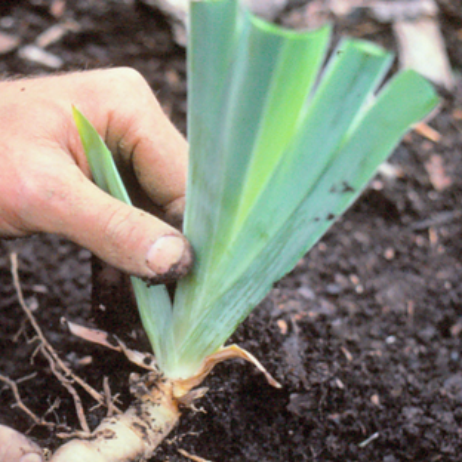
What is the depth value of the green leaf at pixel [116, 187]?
~34.0 cm
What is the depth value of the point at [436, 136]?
~54.2 cm
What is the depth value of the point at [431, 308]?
~45.6 cm
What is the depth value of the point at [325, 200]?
~30.1 cm
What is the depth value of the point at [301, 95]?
~28.8 cm
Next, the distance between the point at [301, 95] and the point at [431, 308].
~20.1 cm
